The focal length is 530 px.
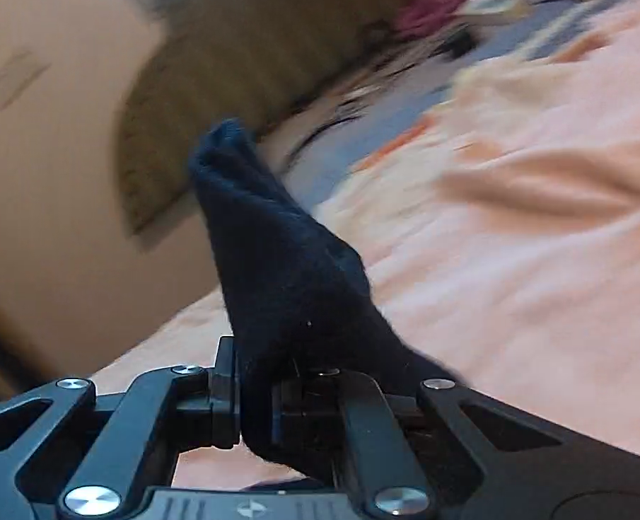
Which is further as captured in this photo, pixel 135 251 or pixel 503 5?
pixel 135 251

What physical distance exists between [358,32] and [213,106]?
40.7cm

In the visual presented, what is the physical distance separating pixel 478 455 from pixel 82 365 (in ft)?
5.029

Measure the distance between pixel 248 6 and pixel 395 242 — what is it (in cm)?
96.8

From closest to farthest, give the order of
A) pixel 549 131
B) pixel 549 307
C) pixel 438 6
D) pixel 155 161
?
pixel 549 307
pixel 549 131
pixel 438 6
pixel 155 161

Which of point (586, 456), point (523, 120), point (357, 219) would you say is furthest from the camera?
point (357, 219)

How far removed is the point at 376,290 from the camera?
1.272 feet

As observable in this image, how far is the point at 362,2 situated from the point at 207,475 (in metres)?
1.187

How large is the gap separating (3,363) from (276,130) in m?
0.900

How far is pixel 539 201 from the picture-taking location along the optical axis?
32.2 cm

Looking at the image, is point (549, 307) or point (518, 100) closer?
point (549, 307)

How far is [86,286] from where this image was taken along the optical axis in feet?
4.339

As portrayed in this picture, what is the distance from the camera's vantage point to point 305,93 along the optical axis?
4.117 ft

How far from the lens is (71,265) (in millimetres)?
1294

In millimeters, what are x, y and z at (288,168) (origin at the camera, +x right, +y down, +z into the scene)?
(-56, -169, 962)

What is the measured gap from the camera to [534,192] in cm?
32.3

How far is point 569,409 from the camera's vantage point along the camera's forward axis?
210 mm

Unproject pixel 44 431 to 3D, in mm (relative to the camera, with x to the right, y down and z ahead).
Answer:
(-40, 26, 67)

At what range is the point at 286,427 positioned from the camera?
0.094m

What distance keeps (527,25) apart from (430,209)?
49.3 centimetres

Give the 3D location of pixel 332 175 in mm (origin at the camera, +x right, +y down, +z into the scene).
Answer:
(19, -126, 778)

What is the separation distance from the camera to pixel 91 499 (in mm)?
55
